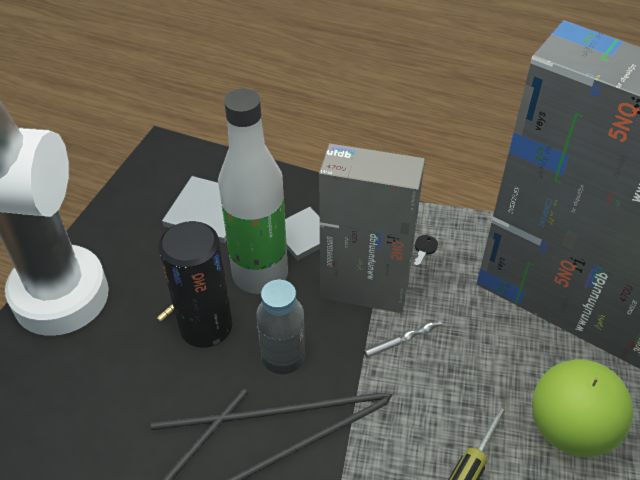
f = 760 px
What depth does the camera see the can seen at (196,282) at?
670 millimetres.

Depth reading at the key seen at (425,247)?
830 millimetres.

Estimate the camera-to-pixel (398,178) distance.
649 millimetres.

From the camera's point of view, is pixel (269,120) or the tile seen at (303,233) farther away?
Pixel (269,120).

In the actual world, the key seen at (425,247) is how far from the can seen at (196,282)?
276 millimetres.

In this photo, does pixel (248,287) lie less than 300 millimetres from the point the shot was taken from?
No.

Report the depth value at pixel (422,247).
830 millimetres.

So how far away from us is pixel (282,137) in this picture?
2203 millimetres.

